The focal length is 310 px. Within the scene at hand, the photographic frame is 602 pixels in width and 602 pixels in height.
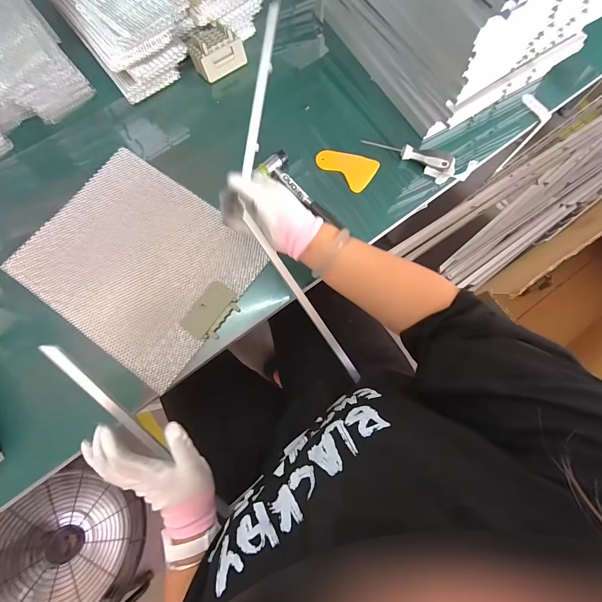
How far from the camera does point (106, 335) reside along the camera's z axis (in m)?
0.464

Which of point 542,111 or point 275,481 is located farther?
point 542,111

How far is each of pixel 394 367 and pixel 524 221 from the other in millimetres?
510

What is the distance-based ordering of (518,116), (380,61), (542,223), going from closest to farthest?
(380,61) → (518,116) → (542,223)

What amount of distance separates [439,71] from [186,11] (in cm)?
45.1

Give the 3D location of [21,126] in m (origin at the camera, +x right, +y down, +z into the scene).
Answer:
(-0.495, -0.311, 0.555)

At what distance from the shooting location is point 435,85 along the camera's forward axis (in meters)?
0.477

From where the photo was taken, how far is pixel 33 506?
2.577ft

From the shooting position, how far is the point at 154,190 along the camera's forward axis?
53.0 cm

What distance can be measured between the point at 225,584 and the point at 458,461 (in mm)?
202

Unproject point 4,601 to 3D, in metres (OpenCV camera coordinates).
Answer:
(-0.656, 0.666, 0.692)

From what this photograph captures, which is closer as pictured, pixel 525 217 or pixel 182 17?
pixel 182 17

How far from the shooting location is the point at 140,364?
455 mm

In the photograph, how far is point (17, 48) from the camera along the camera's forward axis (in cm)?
40.7

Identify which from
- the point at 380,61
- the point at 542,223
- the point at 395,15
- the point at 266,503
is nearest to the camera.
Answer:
the point at 266,503

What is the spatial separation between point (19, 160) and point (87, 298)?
0.331m

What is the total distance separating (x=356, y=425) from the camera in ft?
0.948

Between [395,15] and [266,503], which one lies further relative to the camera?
[395,15]

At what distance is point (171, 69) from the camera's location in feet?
1.858

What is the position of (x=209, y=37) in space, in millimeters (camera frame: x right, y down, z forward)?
(-159, -460, 546)

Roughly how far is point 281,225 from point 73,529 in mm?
972

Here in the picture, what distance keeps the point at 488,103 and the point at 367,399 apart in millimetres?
535

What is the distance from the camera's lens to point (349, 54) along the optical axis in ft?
2.002
